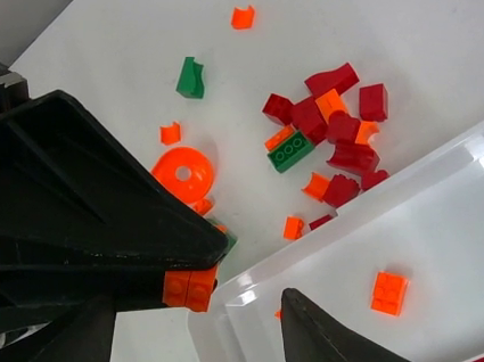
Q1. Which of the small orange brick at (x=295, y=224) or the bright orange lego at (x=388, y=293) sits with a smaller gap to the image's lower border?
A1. the bright orange lego

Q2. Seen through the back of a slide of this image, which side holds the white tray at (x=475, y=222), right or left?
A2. left

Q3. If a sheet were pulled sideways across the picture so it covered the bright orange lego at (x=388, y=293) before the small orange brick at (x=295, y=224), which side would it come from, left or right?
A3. right

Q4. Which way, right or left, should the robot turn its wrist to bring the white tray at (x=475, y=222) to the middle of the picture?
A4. right

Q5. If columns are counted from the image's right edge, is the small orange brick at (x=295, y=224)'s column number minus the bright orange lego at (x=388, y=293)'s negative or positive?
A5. positive

